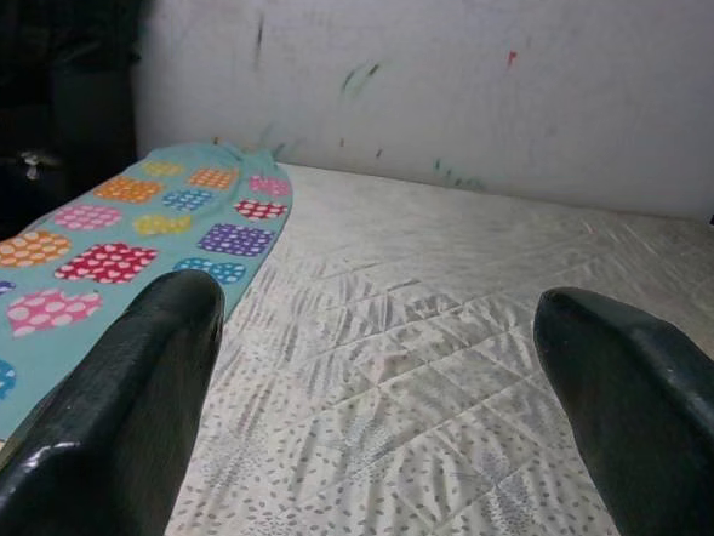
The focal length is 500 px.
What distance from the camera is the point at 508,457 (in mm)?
570

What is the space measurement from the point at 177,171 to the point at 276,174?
26.6 cm

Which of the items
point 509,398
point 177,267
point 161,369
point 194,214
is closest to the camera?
point 161,369

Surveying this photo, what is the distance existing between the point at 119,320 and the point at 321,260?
2.937 ft

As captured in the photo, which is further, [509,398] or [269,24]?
[269,24]

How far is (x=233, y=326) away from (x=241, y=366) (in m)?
0.094

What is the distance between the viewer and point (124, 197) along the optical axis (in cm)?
110.9

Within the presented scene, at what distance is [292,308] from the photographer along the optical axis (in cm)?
79.7

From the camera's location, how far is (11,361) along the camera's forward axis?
0.610m

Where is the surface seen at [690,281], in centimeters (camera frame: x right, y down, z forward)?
(74.7, 3.2, 111.3)

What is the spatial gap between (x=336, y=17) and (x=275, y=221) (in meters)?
0.678

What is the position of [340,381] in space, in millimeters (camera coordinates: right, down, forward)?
(-23, 151, 655)

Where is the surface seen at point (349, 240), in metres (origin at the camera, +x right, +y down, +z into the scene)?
(-0.016, -0.058, 1.074)

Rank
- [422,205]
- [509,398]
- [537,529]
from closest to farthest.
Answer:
1. [537,529]
2. [509,398]
3. [422,205]

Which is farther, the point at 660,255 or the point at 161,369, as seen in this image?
the point at 660,255

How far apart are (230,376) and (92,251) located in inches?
17.04

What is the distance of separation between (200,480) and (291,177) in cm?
103.2

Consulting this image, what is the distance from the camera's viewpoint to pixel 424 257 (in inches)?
40.90

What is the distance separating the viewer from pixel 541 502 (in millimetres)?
519

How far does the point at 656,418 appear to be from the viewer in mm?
66

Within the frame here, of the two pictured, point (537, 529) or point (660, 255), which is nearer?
point (537, 529)

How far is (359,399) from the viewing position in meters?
0.628

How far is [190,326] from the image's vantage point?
81 millimetres
